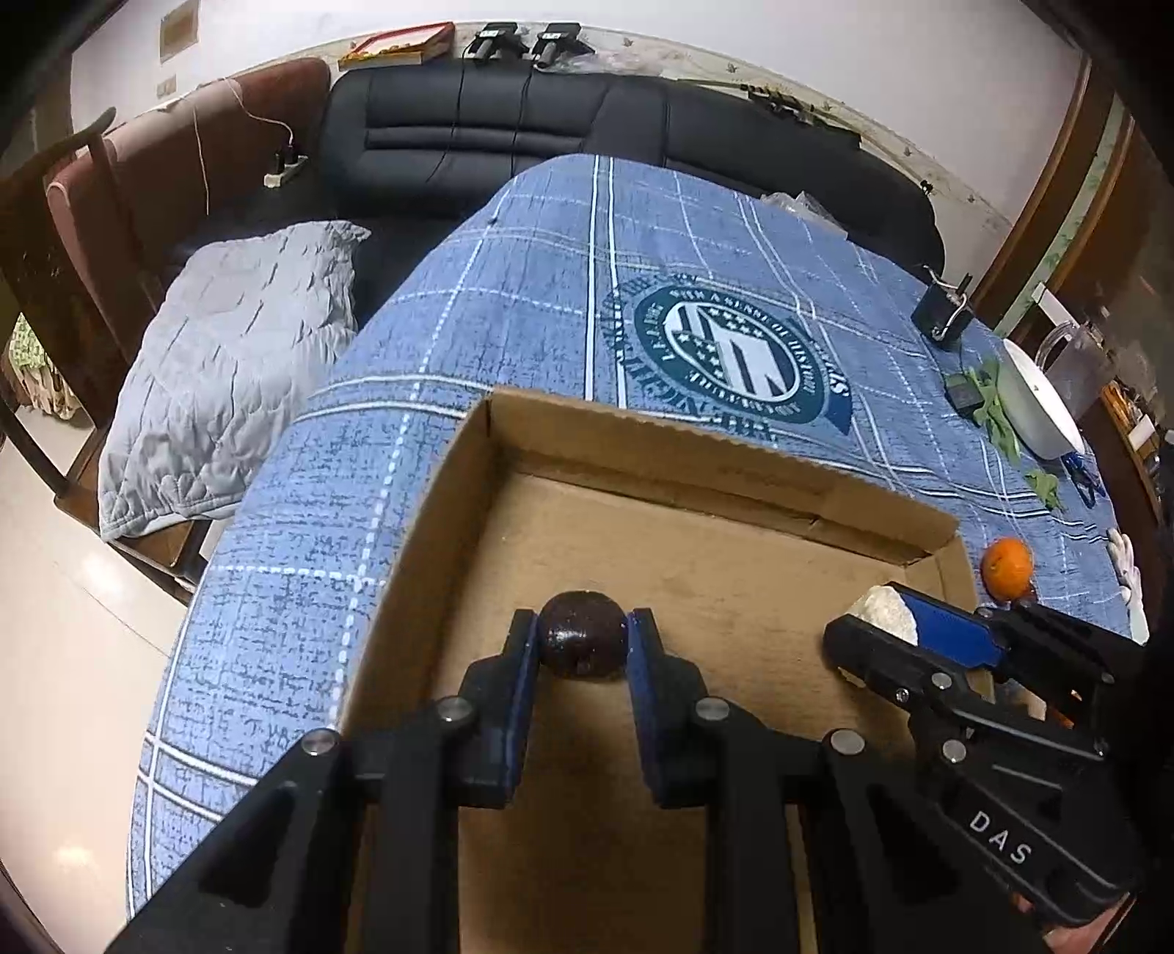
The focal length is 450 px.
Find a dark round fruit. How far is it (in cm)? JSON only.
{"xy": [580, 624], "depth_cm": 11.2}
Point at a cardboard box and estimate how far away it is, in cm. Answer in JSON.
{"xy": [743, 544], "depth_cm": 15.8}
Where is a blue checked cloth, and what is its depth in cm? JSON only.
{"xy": [662, 293], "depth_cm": 24.3}
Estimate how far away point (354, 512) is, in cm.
13.3
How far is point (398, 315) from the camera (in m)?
0.190
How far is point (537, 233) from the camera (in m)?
0.253
